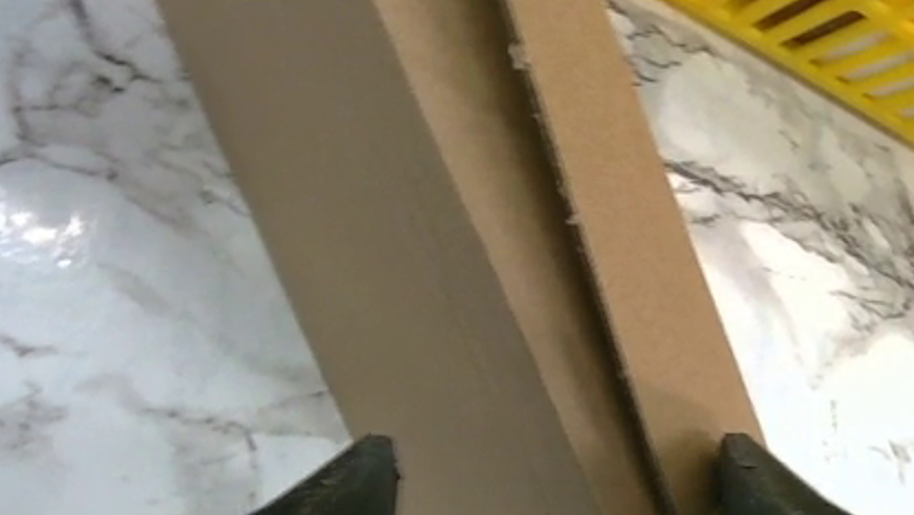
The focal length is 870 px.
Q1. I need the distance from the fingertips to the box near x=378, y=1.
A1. 0.078 m

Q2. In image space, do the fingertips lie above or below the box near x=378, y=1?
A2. below

